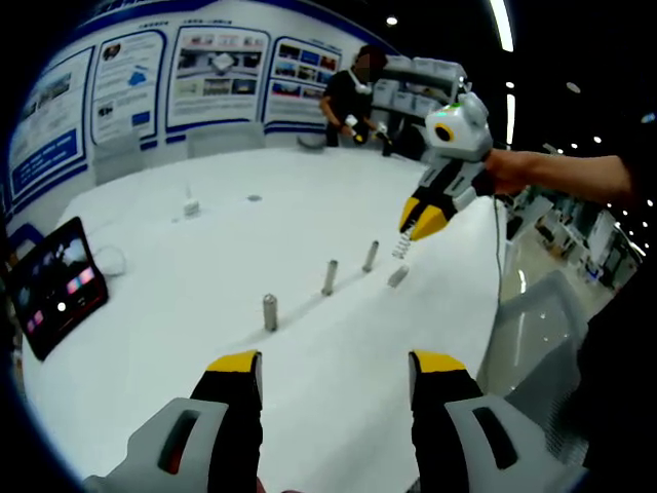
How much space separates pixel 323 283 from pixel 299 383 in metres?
0.159

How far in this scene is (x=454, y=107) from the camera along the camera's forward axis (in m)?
0.183

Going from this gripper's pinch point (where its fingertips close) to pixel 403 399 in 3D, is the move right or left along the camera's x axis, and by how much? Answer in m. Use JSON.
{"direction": "right", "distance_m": 0.078}

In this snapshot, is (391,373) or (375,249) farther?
(375,249)

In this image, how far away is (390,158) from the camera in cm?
147.0

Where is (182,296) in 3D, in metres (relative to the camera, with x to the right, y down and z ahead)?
(-0.210, 0.063, 0.249)

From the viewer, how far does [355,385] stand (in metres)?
0.206

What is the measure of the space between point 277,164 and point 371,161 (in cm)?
61.2

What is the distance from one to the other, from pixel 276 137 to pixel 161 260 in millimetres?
2284

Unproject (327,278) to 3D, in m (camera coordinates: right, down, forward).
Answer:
(-0.005, 0.037, 0.293)

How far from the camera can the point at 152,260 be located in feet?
0.927

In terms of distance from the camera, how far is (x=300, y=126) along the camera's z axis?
2.264 metres

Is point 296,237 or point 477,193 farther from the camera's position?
point 296,237

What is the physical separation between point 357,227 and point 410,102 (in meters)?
2.467

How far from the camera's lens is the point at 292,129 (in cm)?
221.7

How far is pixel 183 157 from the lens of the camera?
153.8 centimetres

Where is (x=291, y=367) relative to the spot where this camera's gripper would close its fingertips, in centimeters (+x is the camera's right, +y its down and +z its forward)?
(-4.8, 6.8, 9.6)

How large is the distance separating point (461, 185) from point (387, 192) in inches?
21.80

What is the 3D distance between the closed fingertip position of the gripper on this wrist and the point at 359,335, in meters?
0.159

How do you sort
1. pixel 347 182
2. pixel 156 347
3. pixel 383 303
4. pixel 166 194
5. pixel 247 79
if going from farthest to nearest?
1. pixel 247 79
2. pixel 347 182
3. pixel 166 194
4. pixel 383 303
5. pixel 156 347

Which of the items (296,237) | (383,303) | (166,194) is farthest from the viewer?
(166,194)

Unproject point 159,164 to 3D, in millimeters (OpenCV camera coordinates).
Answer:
(-1559, -785, 1394)

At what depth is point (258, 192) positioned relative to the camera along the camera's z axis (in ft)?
1.824

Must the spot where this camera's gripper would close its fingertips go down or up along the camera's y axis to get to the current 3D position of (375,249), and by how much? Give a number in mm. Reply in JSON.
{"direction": "up", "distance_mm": 63}

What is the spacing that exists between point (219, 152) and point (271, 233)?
2.570 ft

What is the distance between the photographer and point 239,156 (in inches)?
33.67

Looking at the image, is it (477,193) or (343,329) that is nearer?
(477,193)
